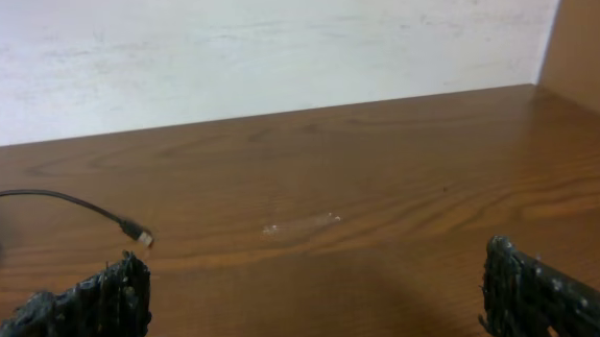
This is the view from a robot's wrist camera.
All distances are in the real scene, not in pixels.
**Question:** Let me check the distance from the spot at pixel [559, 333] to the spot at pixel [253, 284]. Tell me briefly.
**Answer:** 26.3 cm or so.

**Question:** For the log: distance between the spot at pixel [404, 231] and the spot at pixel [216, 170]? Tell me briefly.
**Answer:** ~25.8 cm

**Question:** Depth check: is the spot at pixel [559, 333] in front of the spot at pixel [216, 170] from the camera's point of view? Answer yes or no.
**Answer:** yes

